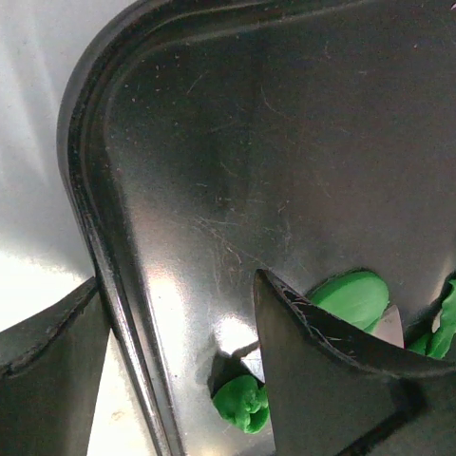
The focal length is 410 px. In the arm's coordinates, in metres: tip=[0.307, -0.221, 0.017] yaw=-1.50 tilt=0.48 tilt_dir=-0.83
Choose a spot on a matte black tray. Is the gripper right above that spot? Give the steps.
Matte black tray: pixel (310, 140)
Where the gripper would land: (170, 259)
Error right in the image ≈ 0.059 m
Error up in the image ≈ 0.039 m
Image right, in the arm's axes = (cos(yaw), sin(yaw)) = (cos(-1.50), sin(-1.50)) = (0.071, -0.997)
Image up, in the arm's axes = (-sin(yaw), cos(yaw)) = (0.997, 0.071)
Move = error right × image right + error up × image up = 0.059 × (0.071, -0.997) + 0.039 × (0.997, 0.071) = (0.043, -0.056) m
Target = tip + move = (0.307, -0.221) + (0.043, -0.056) = (0.350, -0.277) m
Length of the move = √(0.043² + (-0.056)²) = 0.071 m
Lined up (within 0.02 m)? 0.071 ≥ 0.02, so no
